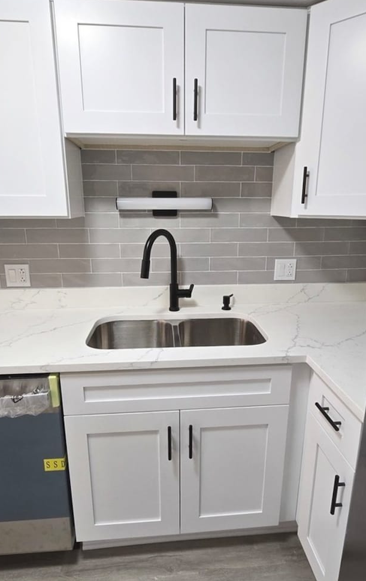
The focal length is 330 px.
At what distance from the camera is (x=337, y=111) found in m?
1.22

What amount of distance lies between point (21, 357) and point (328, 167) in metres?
1.35

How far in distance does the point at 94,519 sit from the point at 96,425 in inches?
17.0

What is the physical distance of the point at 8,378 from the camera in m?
1.15

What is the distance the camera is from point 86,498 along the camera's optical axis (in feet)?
4.21

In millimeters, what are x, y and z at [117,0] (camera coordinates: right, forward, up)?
(-227, 1145, 1012)

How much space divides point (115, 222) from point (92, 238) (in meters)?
0.14

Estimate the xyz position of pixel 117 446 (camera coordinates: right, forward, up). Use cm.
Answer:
(-24, 125, -59)

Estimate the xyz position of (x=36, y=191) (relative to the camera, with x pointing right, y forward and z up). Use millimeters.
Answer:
(-566, 1281, 385)

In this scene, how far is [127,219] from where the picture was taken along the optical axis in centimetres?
161

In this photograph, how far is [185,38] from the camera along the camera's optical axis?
1190mm

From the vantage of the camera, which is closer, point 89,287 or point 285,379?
point 285,379

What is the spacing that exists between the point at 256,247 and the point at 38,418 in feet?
4.06

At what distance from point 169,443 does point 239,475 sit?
1.09ft

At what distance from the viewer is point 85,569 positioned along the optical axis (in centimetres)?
136

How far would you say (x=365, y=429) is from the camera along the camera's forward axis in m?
0.77

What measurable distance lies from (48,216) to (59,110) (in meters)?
0.39

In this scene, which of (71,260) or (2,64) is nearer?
(2,64)

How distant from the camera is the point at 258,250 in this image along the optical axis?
1706 millimetres

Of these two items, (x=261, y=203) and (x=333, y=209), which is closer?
(x=333, y=209)

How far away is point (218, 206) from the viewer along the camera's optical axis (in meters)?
1.64
